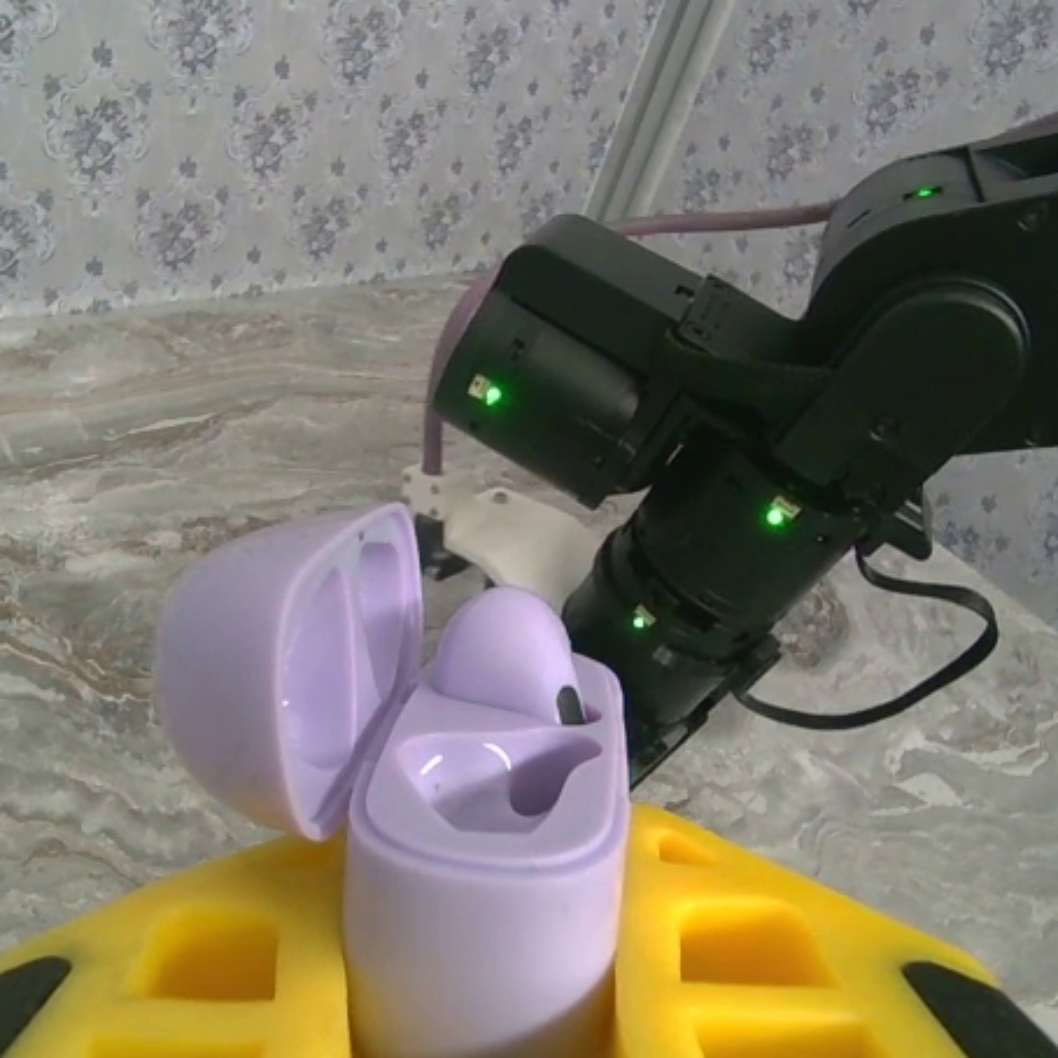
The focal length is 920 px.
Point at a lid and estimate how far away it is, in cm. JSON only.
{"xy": [287, 639], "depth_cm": 6.3}
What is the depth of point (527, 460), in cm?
26.6
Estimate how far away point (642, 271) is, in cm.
25.4
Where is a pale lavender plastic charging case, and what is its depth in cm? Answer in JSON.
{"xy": [485, 807], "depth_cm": 7.2}
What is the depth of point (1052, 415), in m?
0.205
